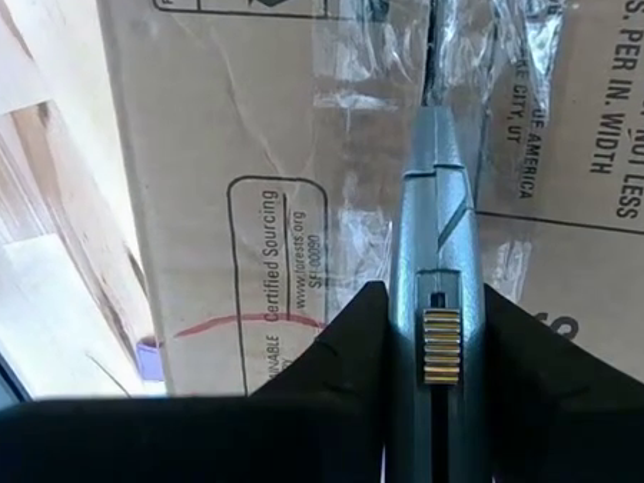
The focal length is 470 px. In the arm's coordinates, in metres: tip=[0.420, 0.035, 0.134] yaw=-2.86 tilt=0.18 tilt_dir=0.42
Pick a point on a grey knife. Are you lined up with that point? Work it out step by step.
Grey knife: at (434, 226)
Spot straight below the gripper: (431, 303)
Error right in the picture ≈ 0.000 m
Error up in the picture ≈ 0.026 m
Picture right, in the arm's axes = (cos(yaw), sin(yaw)) = (cos(-2.86), sin(-2.86)) = (-0.961, -0.278)
Picture up, in the arm's axes = (-sin(yaw), cos(yaw)) = (0.278, -0.961)
Move = error right × picture right + error up × picture up = 0.000 × (-0.961, -0.278) + 0.026 × (0.278, -0.961) = (0.007, -0.025) m
New position = tip + move = (0.420, 0.035) + (0.007, -0.025) = (0.427, 0.010) m
Distance to move = √(0.007² + (-0.025)²) = 0.026 m
Lined up (within 0.02 m)? 0.026 ≥ 0.02, so no
